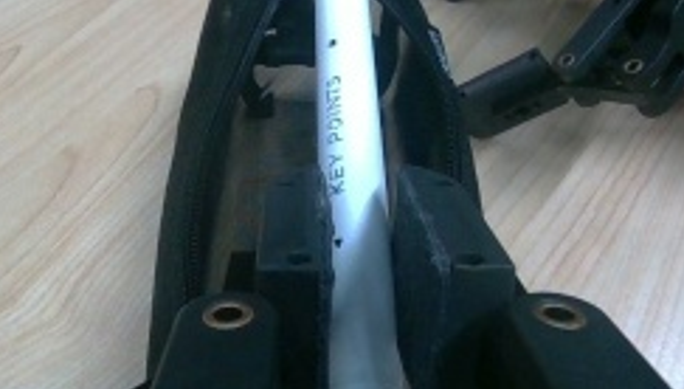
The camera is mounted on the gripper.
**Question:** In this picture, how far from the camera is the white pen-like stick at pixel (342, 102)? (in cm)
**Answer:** 13.3cm

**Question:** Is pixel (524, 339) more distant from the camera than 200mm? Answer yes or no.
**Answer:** no

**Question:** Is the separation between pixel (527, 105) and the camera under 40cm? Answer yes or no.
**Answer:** yes

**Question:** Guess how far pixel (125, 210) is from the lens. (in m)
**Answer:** 0.205m

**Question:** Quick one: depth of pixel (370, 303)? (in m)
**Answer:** 0.099m

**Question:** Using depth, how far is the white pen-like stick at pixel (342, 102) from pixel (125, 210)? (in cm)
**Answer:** 10.7cm

